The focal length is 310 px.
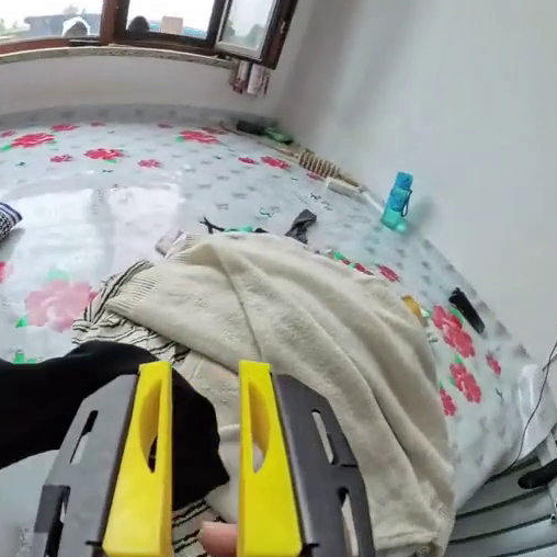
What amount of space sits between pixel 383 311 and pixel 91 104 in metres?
2.20

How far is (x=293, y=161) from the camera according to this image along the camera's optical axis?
81.08 inches

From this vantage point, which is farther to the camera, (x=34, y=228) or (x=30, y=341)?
(x=34, y=228)

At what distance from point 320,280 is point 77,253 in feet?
2.12

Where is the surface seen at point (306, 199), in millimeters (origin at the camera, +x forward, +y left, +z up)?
(1593, -149, 400)

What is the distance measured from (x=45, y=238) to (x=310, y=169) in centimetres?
164.7

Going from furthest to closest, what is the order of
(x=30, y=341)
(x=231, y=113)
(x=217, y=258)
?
1. (x=231, y=113)
2. (x=217, y=258)
3. (x=30, y=341)

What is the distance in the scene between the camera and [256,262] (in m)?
0.71

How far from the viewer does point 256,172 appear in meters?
1.66

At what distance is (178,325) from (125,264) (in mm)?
318

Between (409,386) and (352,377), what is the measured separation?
14.8 centimetres

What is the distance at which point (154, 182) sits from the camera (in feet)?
3.96

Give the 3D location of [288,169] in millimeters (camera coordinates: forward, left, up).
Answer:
(1888, -85, 658)

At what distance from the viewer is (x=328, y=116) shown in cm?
214.3

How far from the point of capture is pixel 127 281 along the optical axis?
2.226 ft

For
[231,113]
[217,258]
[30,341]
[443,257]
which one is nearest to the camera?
[30,341]

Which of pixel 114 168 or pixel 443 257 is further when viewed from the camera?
pixel 443 257

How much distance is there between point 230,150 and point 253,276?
1412mm

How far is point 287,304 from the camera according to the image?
0.62 metres

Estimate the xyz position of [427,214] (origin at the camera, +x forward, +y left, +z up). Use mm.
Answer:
(1724, -845, 393)

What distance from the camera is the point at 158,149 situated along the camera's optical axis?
1.52 m

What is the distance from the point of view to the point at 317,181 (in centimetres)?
190.0
